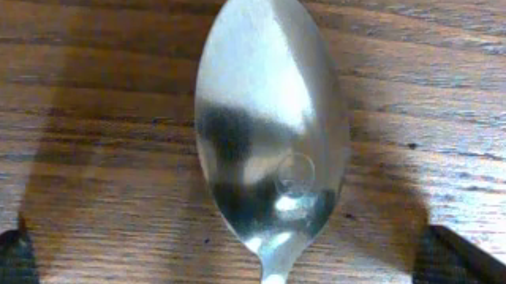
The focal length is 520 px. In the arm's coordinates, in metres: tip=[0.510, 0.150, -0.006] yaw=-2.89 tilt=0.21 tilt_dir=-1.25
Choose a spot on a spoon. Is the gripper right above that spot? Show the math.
Spoon: pixel (271, 111)
Where the gripper would land: (224, 249)
Offset right in the image: about 0.007 m
Offset up in the image: about 0.031 m
Image right, in the arm's axes = (cos(yaw), sin(yaw)) = (cos(-2.89), sin(-2.89)) = (-0.969, -0.249)
Image up, in the arm's axes = (-sin(yaw), cos(yaw)) = (0.249, -0.969)
Move = offset right * image right + offset up * image up = 0.007 * (-0.969, -0.249) + 0.031 * (0.249, -0.969) = (0.001, -0.032) m
Goal = tip + move = (0.510, 0.150) + (0.001, -0.032) = (0.511, 0.118) m
Distance to move = sqrt(0.001^2 + (-0.032)^2) = 0.032 m
Lined up (within 0.02 m)? 0.032 >= 0.02, so no
